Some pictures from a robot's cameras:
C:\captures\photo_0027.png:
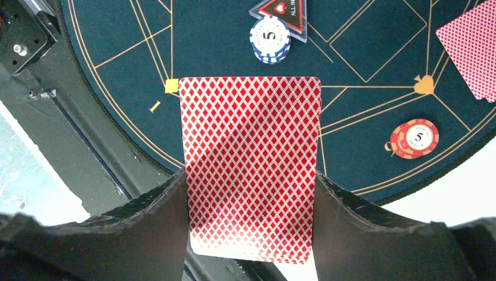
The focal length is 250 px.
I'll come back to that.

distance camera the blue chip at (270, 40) 0.26 m
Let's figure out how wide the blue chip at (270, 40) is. 0.04 m
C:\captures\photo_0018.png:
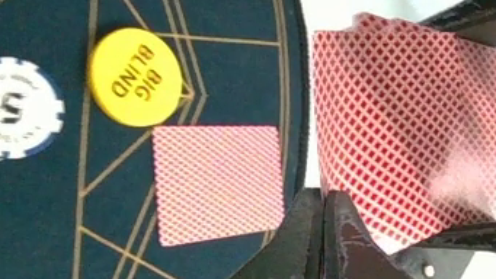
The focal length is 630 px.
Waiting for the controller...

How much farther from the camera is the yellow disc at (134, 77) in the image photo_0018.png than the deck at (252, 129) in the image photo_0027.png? 0.20 m
